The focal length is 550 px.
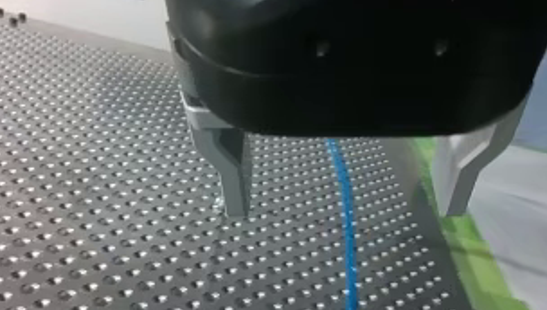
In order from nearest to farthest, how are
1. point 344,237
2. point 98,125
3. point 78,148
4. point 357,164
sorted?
point 344,237 < point 78,148 < point 98,125 < point 357,164

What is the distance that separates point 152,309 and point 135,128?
0.256 meters

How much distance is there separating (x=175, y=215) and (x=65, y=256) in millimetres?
91

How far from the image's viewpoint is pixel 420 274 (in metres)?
0.416

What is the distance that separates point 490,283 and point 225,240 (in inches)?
8.52

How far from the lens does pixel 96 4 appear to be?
3.963 feet

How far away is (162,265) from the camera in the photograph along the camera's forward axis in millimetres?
355

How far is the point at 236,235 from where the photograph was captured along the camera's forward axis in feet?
1.338

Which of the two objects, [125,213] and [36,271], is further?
[125,213]

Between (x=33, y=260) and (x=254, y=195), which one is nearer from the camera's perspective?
(x=33, y=260)

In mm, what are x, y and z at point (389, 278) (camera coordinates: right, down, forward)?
(87, 92, 402)

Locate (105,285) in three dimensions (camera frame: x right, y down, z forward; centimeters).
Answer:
(-10.0, 7.7, 32.7)

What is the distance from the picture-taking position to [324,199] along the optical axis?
19.53 inches

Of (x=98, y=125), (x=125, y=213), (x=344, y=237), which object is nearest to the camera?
(x=125, y=213)

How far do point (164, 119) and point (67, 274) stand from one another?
26.8 centimetres

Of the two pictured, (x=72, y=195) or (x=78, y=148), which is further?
(x=78, y=148)

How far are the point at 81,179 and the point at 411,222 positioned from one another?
284 millimetres

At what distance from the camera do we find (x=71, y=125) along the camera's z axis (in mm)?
509

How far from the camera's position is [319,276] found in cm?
38.3

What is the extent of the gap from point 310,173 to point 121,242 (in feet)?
0.725

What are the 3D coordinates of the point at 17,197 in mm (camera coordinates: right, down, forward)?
(-177, 30, 387)

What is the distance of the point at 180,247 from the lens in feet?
1.238

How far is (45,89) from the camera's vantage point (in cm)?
57.1
